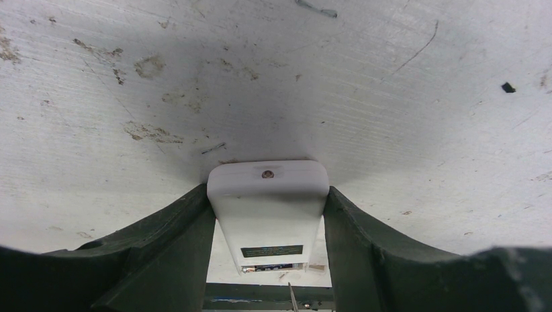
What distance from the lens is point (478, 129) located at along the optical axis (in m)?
0.122

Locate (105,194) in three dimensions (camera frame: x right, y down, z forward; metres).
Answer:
(-0.089, 0.020, 0.151)

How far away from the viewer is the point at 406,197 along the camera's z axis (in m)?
0.169

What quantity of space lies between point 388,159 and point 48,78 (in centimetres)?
13.6

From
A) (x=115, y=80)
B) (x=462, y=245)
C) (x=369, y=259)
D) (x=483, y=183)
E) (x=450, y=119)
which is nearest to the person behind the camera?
(x=369, y=259)

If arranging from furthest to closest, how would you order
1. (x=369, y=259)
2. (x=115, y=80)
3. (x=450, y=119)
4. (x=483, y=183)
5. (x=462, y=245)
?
1. (x=462, y=245)
2. (x=483, y=183)
3. (x=450, y=119)
4. (x=115, y=80)
5. (x=369, y=259)

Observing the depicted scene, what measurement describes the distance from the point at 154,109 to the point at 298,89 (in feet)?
0.170

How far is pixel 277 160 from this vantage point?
133 millimetres

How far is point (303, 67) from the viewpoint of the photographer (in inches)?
3.67

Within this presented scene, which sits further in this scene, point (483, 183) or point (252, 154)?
point (483, 183)

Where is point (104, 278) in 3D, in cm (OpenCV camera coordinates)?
(-3.2, 2.3, 5.4)

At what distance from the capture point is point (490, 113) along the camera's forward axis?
0.114m

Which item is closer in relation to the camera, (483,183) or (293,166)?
(293,166)

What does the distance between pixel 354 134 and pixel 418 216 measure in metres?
0.105

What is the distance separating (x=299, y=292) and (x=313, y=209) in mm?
266

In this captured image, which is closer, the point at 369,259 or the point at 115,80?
the point at 369,259

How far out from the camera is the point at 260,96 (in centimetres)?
10.2

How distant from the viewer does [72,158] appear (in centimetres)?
12.5

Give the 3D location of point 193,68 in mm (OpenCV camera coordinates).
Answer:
(-26, -27, 92)

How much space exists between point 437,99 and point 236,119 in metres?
0.075

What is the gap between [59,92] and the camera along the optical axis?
9.6 centimetres

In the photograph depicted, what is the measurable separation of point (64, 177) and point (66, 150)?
0.024 m

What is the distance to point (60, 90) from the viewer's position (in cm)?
9.6
